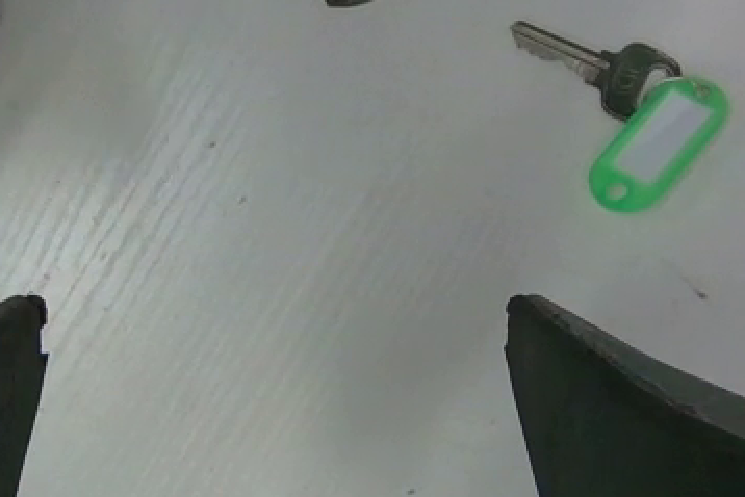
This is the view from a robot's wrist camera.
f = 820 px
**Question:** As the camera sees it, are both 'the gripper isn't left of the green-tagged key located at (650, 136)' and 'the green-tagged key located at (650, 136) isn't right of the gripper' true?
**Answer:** No.

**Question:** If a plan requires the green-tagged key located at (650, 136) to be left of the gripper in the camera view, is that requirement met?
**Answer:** No.

